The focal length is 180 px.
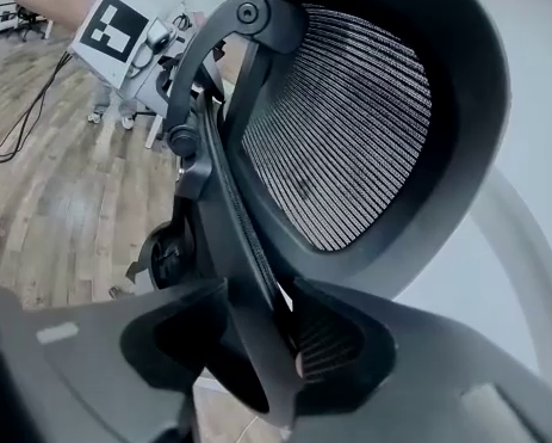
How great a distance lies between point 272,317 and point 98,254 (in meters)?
1.145

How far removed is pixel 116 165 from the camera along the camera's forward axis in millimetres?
1009

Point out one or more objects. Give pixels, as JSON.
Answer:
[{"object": "matching strut", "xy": [227, 216]}, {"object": "mesh backrest", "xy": [339, 121]}]

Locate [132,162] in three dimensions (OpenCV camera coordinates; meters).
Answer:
(-1.138, -0.435, 1.129)

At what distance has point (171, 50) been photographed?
0.132m

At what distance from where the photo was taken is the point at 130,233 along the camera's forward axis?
914 mm

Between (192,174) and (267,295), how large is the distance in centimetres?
9.6

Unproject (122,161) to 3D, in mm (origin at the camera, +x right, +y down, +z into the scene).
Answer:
(-1189, -427, 1058)

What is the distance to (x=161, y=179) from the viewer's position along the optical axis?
126.2 cm

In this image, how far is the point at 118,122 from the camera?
1.166 metres

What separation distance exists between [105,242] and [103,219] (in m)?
0.159

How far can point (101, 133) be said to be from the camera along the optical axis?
995 mm

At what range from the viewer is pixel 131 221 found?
3.113 feet

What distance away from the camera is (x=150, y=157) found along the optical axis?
128.3cm
